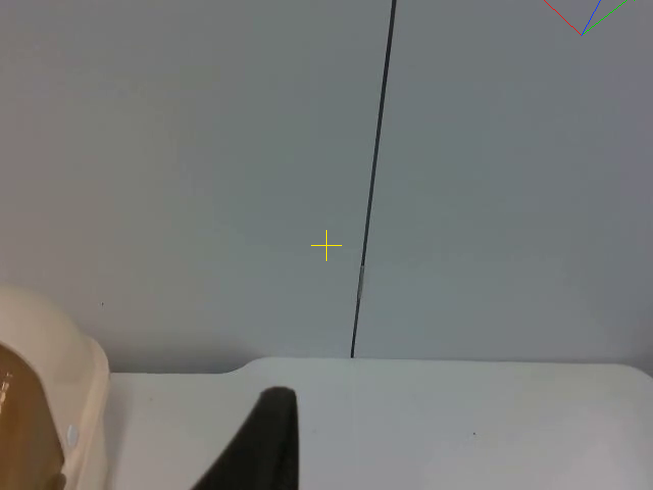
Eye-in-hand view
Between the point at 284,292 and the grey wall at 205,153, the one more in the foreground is the grey wall at 205,153.
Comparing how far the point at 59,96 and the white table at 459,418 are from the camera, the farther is the white table at 459,418.
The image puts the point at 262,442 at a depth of 9.0 centimeters.
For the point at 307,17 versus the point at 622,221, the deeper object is the point at 622,221.
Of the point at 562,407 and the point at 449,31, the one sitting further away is the point at 562,407.
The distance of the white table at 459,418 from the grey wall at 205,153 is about 40.1 centimeters.
